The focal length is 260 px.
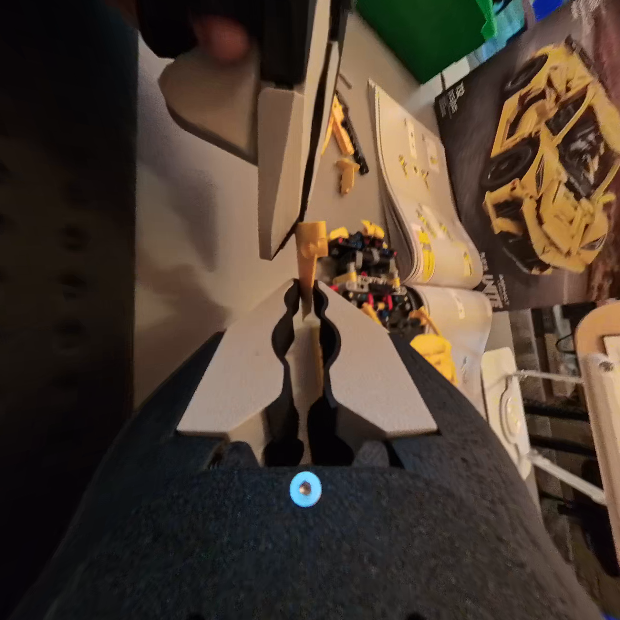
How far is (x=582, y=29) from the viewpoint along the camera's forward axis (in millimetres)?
320

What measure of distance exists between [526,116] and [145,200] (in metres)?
0.500

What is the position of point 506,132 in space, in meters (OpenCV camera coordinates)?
(0.291, -0.262, 0.384)

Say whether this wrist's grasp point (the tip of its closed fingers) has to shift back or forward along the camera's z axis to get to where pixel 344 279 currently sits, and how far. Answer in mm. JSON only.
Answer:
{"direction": "forward", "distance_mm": 69}

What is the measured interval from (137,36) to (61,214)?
13.1cm

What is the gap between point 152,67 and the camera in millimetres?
166

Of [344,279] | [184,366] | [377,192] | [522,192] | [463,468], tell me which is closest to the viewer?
[463,468]

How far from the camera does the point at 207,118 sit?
0.099m

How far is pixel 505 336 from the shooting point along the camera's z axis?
0.508 meters

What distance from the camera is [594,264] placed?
339 millimetres

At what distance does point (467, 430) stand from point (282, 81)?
116 millimetres

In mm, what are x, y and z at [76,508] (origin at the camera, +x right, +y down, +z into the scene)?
(-93, 79, 104)

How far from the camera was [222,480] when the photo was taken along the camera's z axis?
5.1 centimetres

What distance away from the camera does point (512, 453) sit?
0.432m

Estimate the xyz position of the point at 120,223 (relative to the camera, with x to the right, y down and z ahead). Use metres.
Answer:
(-0.096, -0.044, 0.132)

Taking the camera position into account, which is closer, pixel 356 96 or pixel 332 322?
pixel 332 322

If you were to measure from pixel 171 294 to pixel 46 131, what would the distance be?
86mm

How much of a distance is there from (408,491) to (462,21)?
1.750 feet

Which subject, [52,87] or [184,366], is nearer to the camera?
[184,366]

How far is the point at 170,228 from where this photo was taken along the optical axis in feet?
0.523

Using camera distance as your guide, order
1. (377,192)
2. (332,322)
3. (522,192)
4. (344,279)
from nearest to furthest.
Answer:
(332,322), (344,279), (377,192), (522,192)

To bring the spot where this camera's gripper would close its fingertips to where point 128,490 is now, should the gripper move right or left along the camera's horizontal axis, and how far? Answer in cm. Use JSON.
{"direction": "left", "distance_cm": 3.6}

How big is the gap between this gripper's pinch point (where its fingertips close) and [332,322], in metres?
0.055

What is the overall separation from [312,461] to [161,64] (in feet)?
0.967

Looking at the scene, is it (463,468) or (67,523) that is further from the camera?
(67,523)

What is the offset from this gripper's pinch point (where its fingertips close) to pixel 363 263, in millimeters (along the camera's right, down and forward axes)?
(50, -27, 86)

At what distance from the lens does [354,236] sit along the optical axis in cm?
23.4
